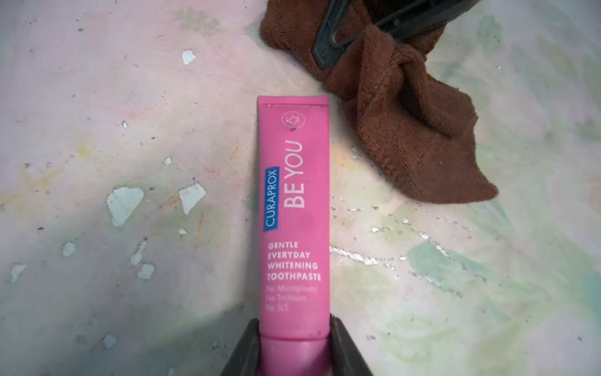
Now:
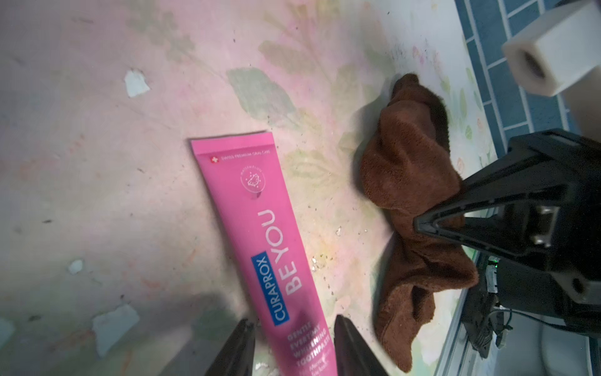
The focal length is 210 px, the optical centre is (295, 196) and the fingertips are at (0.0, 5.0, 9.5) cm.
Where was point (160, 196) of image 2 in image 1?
[209, 115]
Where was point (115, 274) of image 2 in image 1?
[189, 164]
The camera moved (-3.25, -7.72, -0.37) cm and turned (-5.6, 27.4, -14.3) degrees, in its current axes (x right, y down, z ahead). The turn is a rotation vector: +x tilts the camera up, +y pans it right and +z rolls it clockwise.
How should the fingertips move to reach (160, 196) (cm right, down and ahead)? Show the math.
Match in image 1: (209, 115)
Lens distortion: small
Corrected for the turn = (209, 115) rotated by (5.6, -27.4, 14.3) degrees = (81, 7)
Disparity in y = 7 - 196 = -189 px
Pixels from centre = 7 - 196 = -189 px
Depth = (focal length * move down - pixels from centre * move ahead) / disparity = (210 * (-7.72) - (-189) * (-0.37)) / (-189) = (-1621.2 - 69.93) / (-189) = -1691.13 / (-189) = 8.9 cm
Right of the camera = (x - centre x) * depth / focal length = (160 - 295) * 8.9 / 210 = -5.7 cm
Down from the camera = (y - centre y) * depth / focal length = (196 - 196) * 8.9 / 210 = 0.0 cm
Offset = (right, down, depth) - fingertips = (-5.7, 0.0, 8.9) - (0.0, 5.0, 9.5) = (-5.7, -5.0, -0.6) cm
Would the fingertips close on that exact spot? no
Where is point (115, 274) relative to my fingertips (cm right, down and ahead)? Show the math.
Match in image 1: (189, 164)
Lens distortion: small
Corrected for the turn = (189, 164) rotated by (5.6, -27.4, 14.3) degrees = (22, 63)
Disparity in y = 63 - 274 = -211 px
Pixels from centre = 63 - 196 = -133 px
Depth = (focal length * move down - pixels from centre * move ahead) / disparity = (210 * (-7.72) - (-133) * (-0.37)) / (-211) = (-1621.2 - 49.21) / (-211) = -1670.41 / (-211) = 7.9 cm
Right of the camera: about -6.8 cm
Down from the camera: about 2.7 cm
Offset = (right, down, depth) - fingertips = (-6.8, 2.7, 7.9) - (0.0, 5.0, 9.5) = (-6.8, -2.3, -1.6) cm
Would the fingertips close on that exact spot? no
